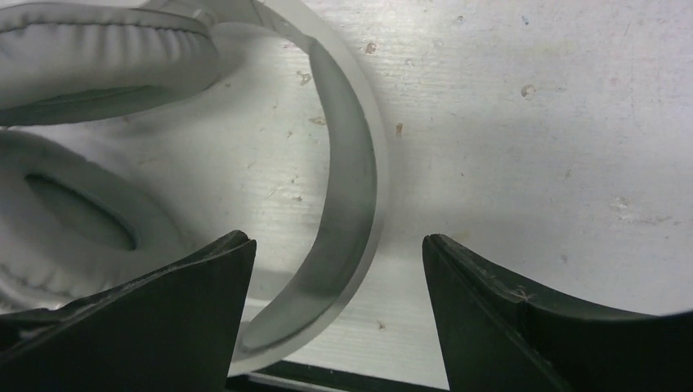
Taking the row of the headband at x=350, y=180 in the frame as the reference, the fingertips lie below it.
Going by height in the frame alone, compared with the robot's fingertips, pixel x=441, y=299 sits lower.
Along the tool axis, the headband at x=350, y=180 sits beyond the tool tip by 2.5 cm.
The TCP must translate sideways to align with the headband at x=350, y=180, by 0.6 cm to the right.
